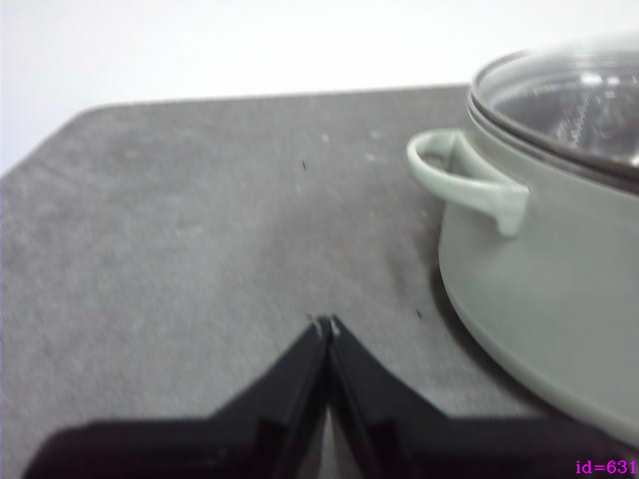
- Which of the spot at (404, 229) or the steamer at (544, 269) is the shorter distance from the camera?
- The closer one is the steamer at (544, 269).
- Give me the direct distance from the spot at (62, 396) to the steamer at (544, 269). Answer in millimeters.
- I get 266 millimeters.
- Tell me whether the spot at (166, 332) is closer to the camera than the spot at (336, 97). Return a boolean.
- true
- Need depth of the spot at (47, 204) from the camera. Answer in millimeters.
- Maybe 461 millimeters.
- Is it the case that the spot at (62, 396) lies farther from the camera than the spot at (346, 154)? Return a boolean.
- false
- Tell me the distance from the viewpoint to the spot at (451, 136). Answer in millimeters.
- The spot at (451, 136) sits about 241 millimeters away.
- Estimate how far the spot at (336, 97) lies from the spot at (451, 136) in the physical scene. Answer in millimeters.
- Looks like 504 millimeters.
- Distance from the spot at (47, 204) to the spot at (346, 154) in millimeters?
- I get 320 millimeters.
